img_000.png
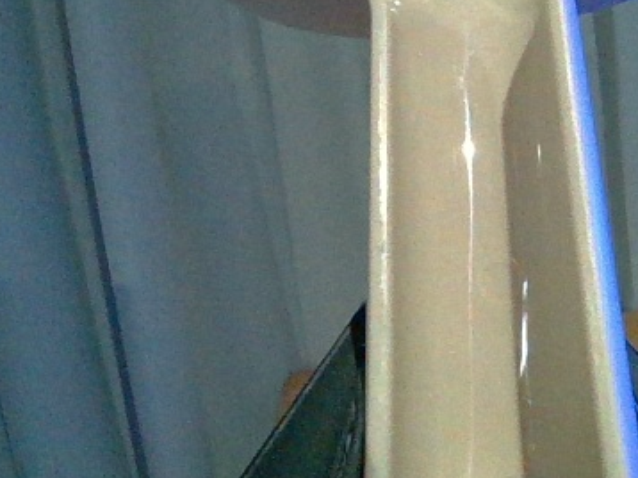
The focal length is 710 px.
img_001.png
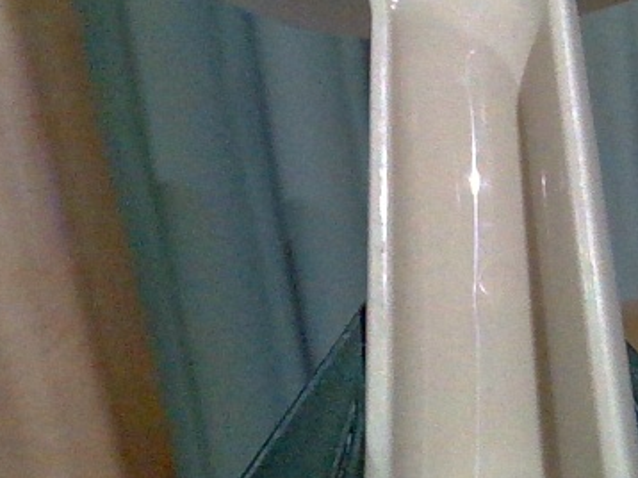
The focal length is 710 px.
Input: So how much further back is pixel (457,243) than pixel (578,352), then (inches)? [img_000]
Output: 0.9
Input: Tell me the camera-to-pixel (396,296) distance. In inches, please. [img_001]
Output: 3.3
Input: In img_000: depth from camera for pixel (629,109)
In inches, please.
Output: 30.8
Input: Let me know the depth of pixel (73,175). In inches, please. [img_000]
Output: 29.1
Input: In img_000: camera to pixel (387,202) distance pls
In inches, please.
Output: 3.4
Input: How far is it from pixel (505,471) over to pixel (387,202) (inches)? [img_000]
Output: 1.4
